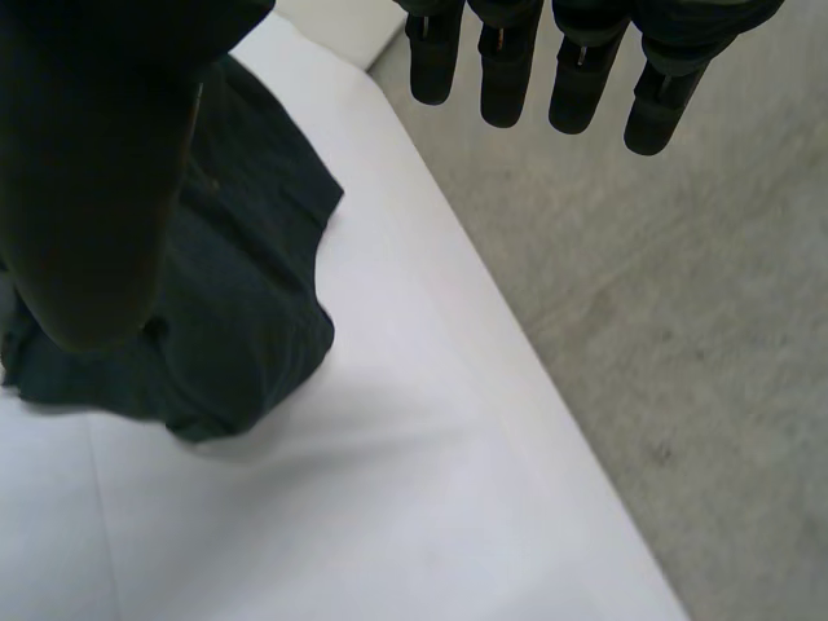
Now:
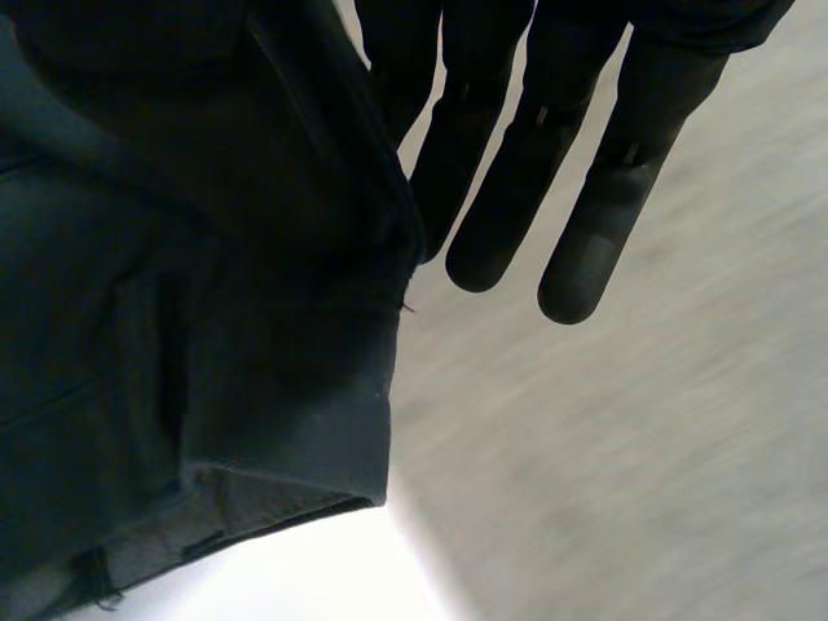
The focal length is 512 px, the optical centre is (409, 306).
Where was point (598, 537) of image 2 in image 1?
out of view
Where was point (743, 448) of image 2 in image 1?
out of view
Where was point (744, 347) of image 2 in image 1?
out of view
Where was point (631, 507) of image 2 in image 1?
out of view
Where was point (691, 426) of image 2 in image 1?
out of view
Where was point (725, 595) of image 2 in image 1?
out of view
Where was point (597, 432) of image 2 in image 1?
out of view
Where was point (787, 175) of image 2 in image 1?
out of view
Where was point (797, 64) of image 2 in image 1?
out of view
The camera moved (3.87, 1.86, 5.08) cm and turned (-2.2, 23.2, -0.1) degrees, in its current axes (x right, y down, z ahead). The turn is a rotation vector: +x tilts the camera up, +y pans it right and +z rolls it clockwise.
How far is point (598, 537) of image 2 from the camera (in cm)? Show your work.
In image 1: out of view, so can't triangulate
Depth by eye ≈ 53.9 cm
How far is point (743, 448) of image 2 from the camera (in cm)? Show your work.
In image 1: out of view, so can't triangulate
Depth by eye ≈ 50.3 cm
